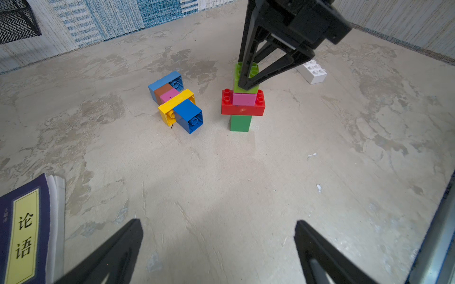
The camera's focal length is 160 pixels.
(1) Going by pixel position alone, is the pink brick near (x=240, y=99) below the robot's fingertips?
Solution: No.
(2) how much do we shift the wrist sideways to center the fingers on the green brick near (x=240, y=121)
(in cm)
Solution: 3.2 cm to the right, more or less.
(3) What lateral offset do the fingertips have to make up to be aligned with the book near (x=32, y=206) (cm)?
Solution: That's 22.2 cm to the left.
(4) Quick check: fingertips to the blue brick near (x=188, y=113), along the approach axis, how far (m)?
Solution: I'd say 0.176 m.
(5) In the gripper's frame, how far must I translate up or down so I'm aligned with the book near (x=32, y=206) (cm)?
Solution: Go 6.5 cm down.
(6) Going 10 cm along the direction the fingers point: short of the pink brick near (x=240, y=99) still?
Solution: Yes.
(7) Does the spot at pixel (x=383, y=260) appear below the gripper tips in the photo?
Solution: Yes.
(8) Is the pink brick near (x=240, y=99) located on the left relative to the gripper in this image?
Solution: No.
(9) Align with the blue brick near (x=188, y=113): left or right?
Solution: Left for the blue brick near (x=188, y=113).
